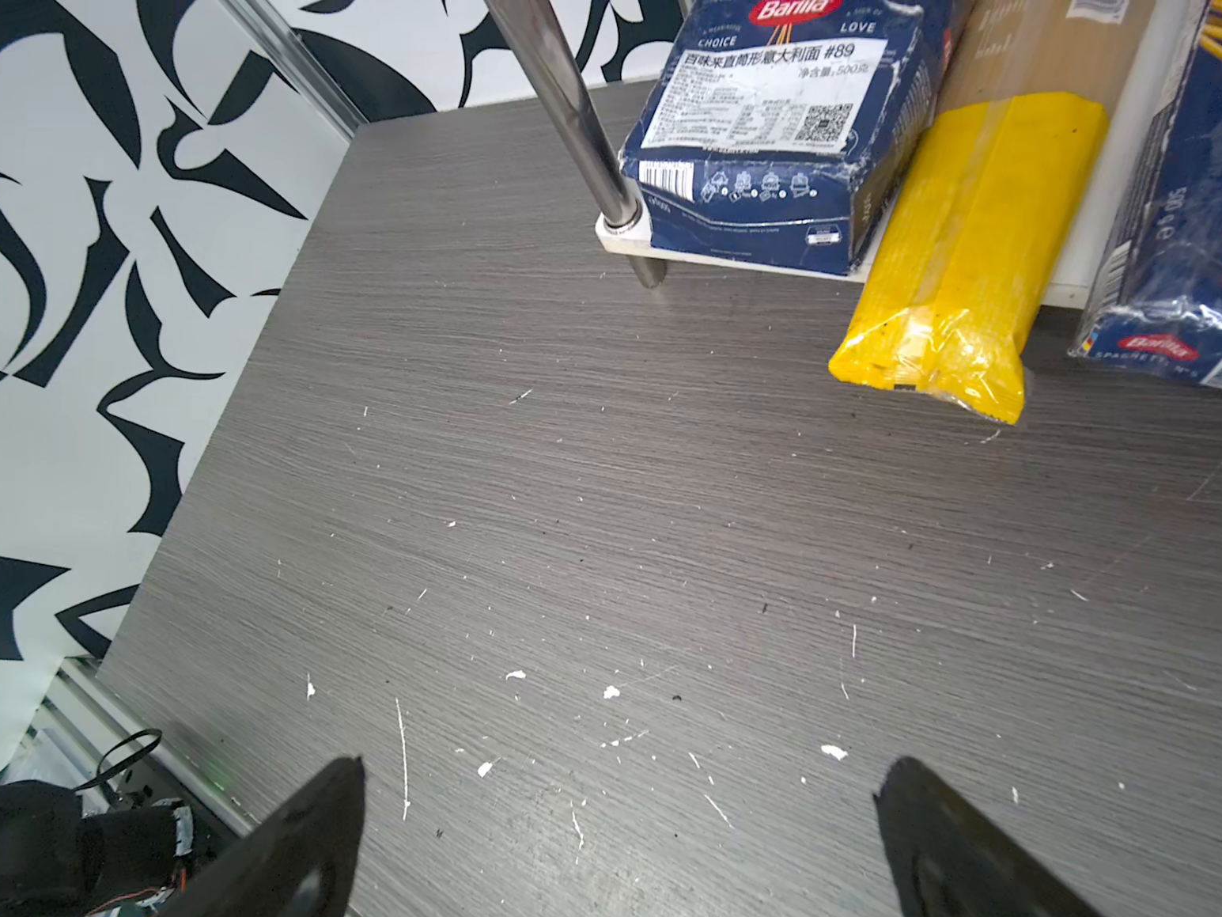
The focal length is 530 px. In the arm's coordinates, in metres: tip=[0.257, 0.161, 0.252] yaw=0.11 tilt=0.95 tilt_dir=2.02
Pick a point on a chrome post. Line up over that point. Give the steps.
Chrome post: pixel (574, 123)
Spot straight below the gripper: (804, 742)
Offset right in the image ≈ -0.070 m
Offset up in the image ≈ 0.321 m
Image right, in the arm's axes = (cos(yaw), sin(yaw)) = (cos(0.11), sin(0.11)) = (0.994, 0.110)
Image up, in the arm's axes = (-sin(yaw), cos(yaw)) = (-0.110, 0.994)
Move = offset right × image right + offset up × image up = -0.070 × (0.994, 0.110) + 0.321 × (-0.110, 0.994) = (-0.105, 0.311) m
New position = tip + move = (0.257, 0.161) + (-0.105, 0.311) = (0.152, 0.472) m
Length of the move = √((-0.105)² + 0.311²) = 0.328 m
Lined up already (within 0.02 m)? 0.328 ≥ 0.02, so no
